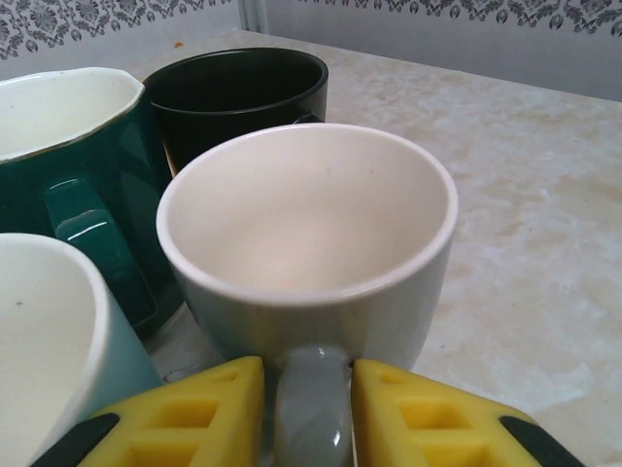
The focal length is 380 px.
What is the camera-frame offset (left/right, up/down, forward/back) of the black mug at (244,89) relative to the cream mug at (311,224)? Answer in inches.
left 1, then up 3, then forward 3
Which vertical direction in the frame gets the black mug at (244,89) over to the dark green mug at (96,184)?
down
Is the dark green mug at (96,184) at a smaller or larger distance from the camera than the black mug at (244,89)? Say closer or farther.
closer
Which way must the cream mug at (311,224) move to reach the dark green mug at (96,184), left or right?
left
